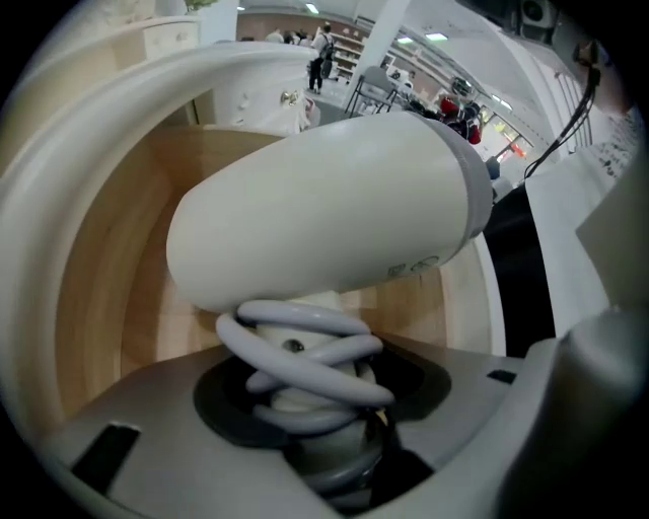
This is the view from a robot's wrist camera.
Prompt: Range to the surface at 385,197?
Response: about 1.7 in

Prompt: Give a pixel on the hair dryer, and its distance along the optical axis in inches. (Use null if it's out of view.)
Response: 326,219, 1.9 in

